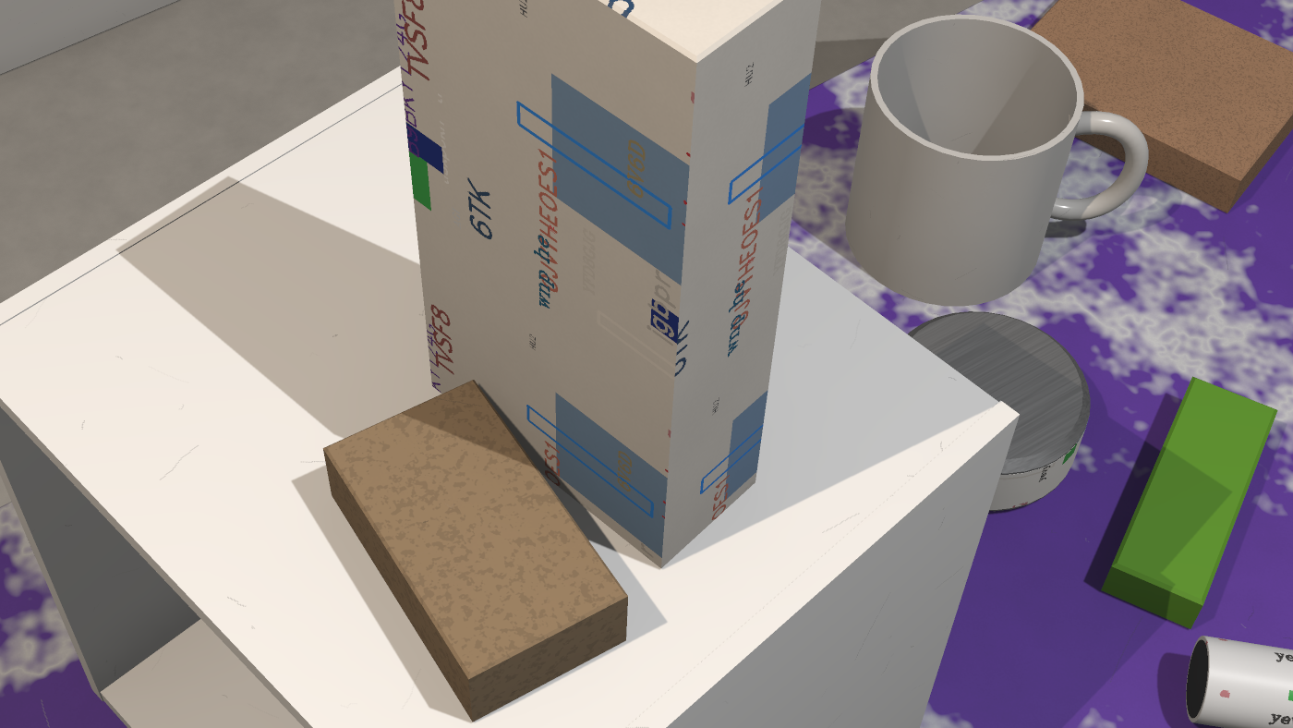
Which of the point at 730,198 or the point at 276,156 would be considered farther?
the point at 276,156

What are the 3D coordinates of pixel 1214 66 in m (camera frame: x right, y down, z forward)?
(0.279, -0.146, 0.893)

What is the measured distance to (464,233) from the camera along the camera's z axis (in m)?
0.450

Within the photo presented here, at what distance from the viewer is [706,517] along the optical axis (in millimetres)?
488

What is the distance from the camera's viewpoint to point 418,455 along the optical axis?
1.559 ft

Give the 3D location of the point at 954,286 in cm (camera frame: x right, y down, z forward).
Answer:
(13.8, -3.4, 81.2)

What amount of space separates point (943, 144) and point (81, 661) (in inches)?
17.91

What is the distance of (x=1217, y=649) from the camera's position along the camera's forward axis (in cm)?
67.7

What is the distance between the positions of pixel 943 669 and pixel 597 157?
14.93 inches

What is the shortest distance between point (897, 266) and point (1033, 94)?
0.100 metres

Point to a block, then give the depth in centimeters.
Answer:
(1190, 503), 73.3 centimeters

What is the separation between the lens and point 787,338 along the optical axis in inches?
21.05

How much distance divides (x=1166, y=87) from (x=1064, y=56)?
116 mm

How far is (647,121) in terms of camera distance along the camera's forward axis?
1.200ft

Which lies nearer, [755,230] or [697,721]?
[755,230]

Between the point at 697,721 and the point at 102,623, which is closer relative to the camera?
the point at 697,721

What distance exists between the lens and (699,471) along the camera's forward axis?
0.464m

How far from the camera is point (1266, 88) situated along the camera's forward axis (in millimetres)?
885
